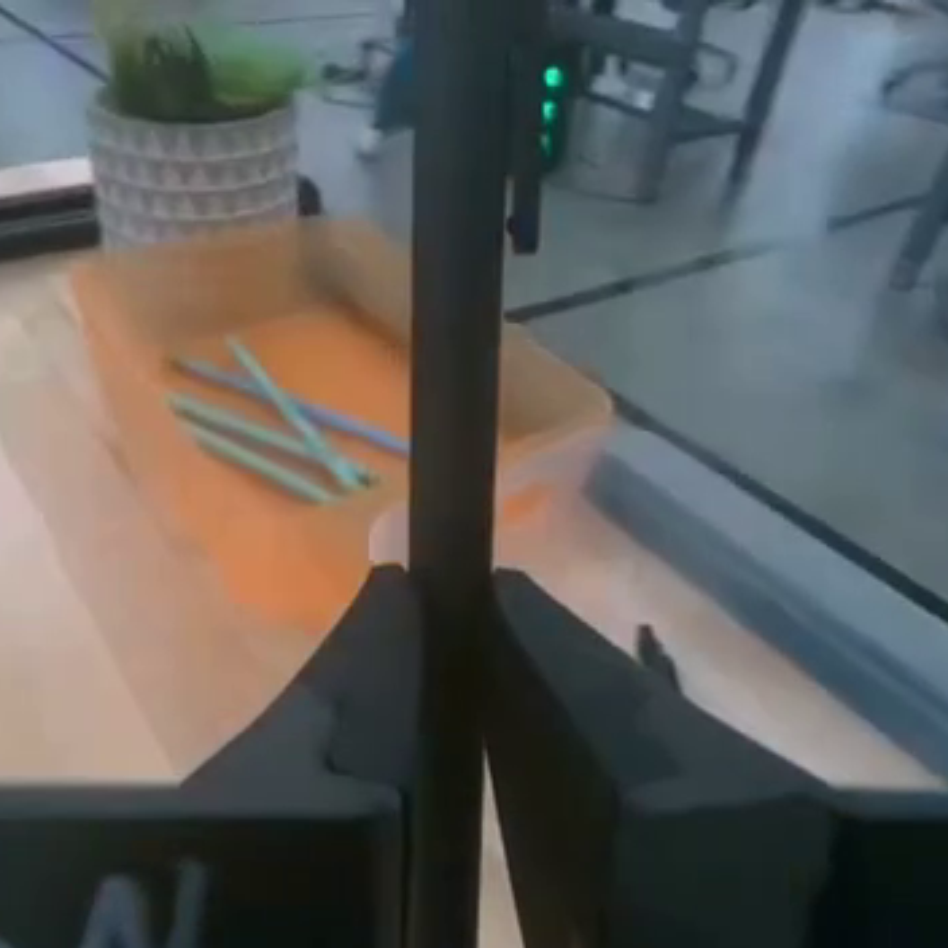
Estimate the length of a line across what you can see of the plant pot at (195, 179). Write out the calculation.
True size ≈ 12.6 cm
Opposite edges: (95, 175), (294, 175)
Apparent size = 294 - 95 = 199 px
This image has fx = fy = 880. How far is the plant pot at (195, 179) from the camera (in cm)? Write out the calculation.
Depth = focal length · true size / apparent size = 880 · 12.6 / 199 = 55.7 cm
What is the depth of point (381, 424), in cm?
50.5
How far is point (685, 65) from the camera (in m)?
3.027
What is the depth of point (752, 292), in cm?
276.7
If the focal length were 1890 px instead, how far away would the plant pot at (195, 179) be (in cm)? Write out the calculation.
Depth = focal length · true size / apparent size = 1890 · 12.6 / 199 = 119.7 cm
